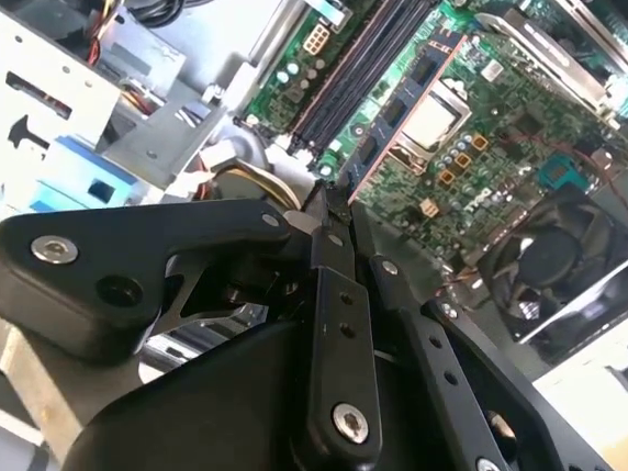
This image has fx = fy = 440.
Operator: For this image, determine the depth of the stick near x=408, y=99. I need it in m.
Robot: 0.160
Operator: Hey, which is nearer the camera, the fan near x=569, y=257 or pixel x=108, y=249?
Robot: pixel x=108, y=249
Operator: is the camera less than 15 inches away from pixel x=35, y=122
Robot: Yes
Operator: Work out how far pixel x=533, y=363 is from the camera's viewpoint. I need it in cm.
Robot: 27.8
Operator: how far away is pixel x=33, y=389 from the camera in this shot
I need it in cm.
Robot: 6.7
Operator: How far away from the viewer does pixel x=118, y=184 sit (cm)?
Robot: 20.7
